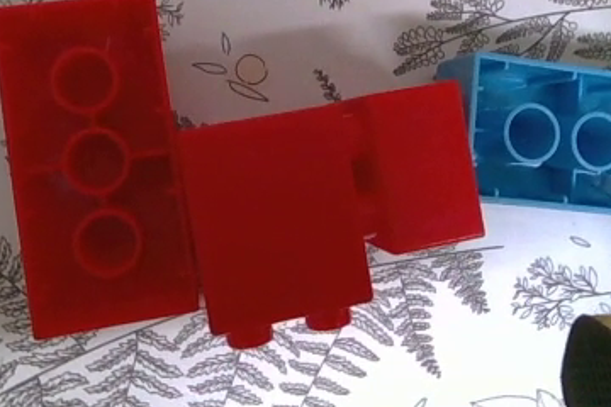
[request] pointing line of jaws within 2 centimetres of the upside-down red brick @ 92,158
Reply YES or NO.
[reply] NO
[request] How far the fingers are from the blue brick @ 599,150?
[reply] Close to 9.6 centimetres.
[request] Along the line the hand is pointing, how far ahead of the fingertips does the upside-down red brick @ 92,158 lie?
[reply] About 4.3 centimetres along the axis.
